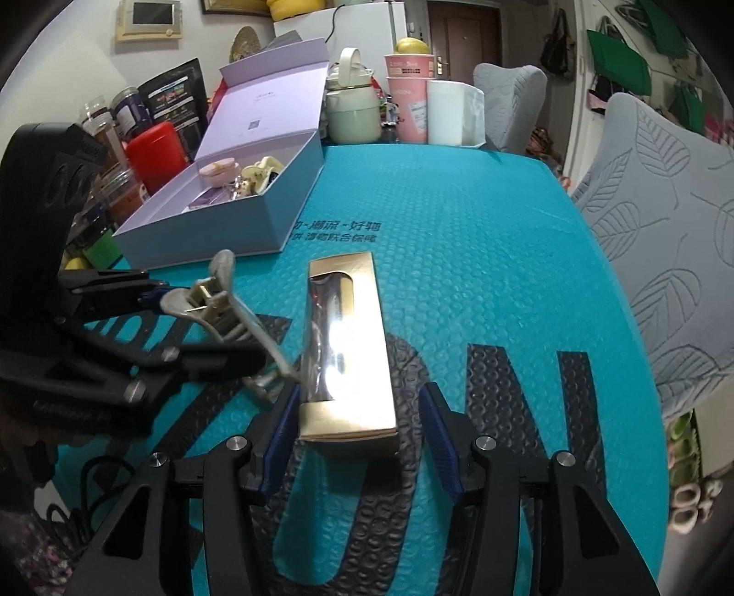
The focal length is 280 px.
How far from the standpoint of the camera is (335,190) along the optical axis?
31.0cm

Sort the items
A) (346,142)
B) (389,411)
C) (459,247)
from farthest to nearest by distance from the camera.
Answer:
(346,142)
(459,247)
(389,411)

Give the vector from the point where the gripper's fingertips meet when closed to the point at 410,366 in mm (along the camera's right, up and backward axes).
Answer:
(27, 6, -26)

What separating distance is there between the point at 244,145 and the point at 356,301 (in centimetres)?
38.1

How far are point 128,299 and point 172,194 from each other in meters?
0.297

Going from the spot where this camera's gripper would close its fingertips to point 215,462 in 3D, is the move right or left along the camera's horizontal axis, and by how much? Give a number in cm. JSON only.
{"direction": "left", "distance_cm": 4.3}

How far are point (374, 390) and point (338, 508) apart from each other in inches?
2.51

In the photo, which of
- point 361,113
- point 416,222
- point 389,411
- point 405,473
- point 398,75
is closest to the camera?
point 389,411

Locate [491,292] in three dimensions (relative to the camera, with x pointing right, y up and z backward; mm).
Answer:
(91, 14, -184)

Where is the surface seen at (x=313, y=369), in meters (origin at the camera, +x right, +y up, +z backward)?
(-0.020, -0.023, -0.114)

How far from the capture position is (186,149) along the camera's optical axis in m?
0.404

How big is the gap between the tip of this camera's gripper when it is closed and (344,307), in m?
0.040

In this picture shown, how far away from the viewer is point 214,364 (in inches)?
4.14

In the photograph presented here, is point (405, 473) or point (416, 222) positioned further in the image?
point (416, 222)

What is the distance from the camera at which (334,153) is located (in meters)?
0.394

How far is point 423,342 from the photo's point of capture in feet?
0.542

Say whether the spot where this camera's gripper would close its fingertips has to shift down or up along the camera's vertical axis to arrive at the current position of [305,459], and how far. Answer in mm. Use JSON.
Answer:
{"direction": "down", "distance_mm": 37}

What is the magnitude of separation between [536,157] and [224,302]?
2353 millimetres

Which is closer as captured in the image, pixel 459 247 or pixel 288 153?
pixel 459 247

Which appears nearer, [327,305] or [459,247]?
[327,305]

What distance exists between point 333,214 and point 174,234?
6.47 inches

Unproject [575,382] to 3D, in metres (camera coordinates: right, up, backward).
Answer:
(0.127, -0.041, -0.129)

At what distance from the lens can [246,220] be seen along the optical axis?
0.217 metres

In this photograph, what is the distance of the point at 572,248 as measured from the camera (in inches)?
7.97

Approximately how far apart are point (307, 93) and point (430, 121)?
0.208 m

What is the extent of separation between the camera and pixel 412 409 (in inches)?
5.45

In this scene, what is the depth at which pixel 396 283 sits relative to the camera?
199mm
